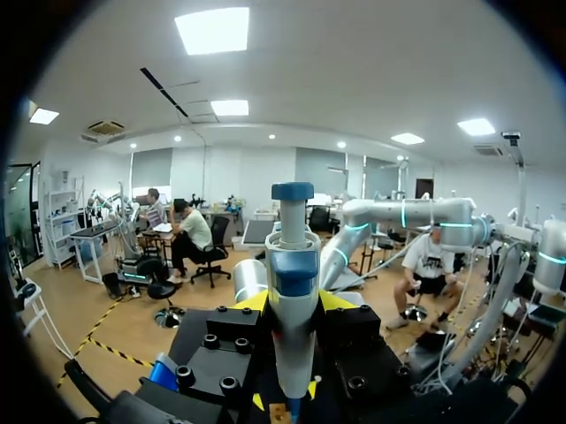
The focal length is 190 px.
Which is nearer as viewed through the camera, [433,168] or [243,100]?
[243,100]

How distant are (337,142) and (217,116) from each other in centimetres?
297.3

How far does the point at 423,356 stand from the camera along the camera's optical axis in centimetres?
73.9

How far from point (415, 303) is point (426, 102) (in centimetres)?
271.2

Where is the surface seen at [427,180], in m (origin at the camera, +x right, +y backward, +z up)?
(4.891, -5.364, 1.448)

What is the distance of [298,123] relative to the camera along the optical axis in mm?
3453

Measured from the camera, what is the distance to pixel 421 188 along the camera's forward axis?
222.89 inches

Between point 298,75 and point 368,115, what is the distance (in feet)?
5.11

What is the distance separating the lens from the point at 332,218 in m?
4.95

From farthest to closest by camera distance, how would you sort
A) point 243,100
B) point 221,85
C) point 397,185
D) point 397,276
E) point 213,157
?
1. point 397,185
2. point 213,157
3. point 397,276
4. point 243,100
5. point 221,85

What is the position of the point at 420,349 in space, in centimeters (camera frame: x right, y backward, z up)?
(85.4, -79.9, -85.5)

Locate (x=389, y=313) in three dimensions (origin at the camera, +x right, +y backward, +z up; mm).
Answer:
(1121, -1753, -1060)

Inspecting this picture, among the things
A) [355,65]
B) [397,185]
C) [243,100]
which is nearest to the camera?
[355,65]

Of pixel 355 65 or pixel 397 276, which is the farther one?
pixel 397 276

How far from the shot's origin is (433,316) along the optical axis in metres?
1.53

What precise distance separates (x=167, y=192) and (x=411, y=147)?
6960 millimetres

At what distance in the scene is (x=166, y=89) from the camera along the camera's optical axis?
1.56m

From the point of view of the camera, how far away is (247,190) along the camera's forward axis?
511.8 cm

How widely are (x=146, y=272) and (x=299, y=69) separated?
104.75 inches

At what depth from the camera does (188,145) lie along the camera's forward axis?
4.45 m

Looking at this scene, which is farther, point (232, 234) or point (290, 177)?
point (290, 177)

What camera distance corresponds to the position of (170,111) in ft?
7.43

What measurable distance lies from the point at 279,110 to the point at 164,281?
3.04 m
